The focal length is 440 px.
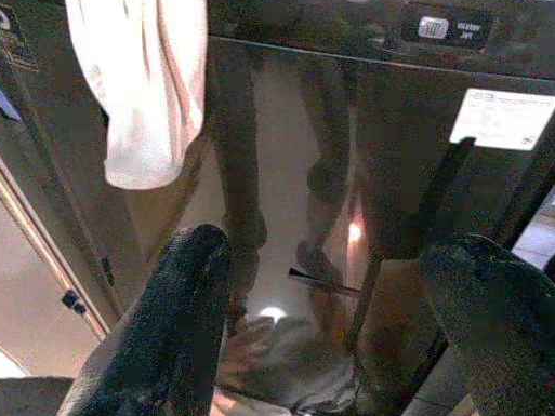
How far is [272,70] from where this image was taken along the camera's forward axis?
0.35 m

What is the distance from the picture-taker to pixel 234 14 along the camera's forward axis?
1.085 ft

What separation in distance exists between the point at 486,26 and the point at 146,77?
10.19 inches

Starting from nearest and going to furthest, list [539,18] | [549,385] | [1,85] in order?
1. [549,385]
2. [539,18]
3. [1,85]

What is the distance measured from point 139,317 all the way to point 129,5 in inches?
13.19

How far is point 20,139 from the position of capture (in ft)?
2.00

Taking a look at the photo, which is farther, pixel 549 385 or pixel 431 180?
pixel 431 180

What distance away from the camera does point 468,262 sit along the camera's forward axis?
0.267ft

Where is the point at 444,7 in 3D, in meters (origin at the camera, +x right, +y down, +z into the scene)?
(0.112, -0.136, 0.290)

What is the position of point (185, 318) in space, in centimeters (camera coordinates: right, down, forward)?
(-1.4, 1.7, 6.8)

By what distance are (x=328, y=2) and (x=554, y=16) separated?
150 millimetres

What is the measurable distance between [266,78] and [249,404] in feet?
2.27

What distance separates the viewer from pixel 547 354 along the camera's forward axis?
2.34 inches

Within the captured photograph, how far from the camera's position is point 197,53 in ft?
1.15

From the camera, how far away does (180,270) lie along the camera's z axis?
0.256ft

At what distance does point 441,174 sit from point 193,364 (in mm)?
346

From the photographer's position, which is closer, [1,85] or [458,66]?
[458,66]

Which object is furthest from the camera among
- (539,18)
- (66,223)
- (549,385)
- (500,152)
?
(66,223)

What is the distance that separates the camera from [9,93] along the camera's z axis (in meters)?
0.51

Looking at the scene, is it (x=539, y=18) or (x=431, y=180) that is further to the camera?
(x=431, y=180)

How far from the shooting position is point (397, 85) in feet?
1.08

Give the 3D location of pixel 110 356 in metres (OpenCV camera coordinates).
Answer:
(-0.024, 0.021, 0.062)

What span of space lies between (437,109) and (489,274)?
28.5 centimetres
